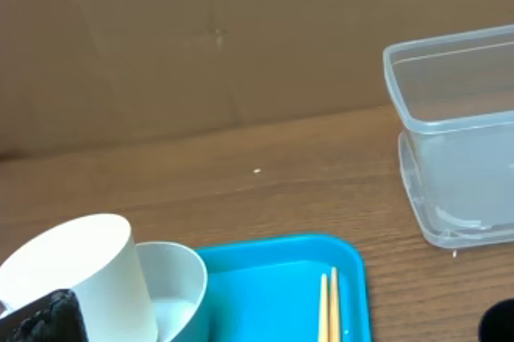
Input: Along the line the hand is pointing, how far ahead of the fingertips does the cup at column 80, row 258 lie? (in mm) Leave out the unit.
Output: 162
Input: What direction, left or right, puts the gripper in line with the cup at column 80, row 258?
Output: left
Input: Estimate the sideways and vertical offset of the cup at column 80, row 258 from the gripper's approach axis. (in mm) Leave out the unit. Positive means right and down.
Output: (-141, 116)
